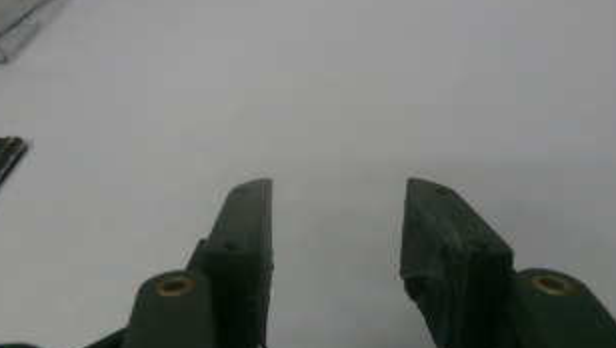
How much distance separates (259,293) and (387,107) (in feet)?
0.42

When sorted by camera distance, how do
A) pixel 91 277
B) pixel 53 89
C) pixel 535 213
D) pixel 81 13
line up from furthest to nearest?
pixel 81 13 → pixel 53 89 → pixel 91 277 → pixel 535 213

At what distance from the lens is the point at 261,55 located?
0.24 metres

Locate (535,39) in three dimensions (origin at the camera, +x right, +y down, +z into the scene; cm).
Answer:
(10.1, -6.0, 19.6)

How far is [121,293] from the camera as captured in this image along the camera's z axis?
160 millimetres

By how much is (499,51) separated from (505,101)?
32 millimetres

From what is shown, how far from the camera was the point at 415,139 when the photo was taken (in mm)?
175

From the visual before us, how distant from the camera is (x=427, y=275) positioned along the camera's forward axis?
87 millimetres

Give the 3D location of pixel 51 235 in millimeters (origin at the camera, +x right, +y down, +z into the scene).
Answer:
(-113, 27, 188)

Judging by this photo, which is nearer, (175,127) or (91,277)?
(91,277)

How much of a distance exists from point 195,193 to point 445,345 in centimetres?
13.0

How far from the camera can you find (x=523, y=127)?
16.7 centimetres

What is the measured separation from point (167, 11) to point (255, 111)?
14.0 cm

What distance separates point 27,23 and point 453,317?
0.38 meters

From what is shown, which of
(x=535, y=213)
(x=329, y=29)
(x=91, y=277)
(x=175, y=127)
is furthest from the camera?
(x=329, y=29)

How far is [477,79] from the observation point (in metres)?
0.19

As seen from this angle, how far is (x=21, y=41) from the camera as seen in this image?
0.32 meters

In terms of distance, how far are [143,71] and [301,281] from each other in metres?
0.17

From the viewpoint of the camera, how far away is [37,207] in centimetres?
20.1

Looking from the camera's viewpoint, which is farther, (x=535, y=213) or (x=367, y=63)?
(x=367, y=63)

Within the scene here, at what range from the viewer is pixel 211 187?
0.604 ft

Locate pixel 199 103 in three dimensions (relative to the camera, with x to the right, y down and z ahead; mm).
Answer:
(-56, -36, 223)

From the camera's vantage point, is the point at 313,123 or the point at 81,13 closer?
the point at 313,123
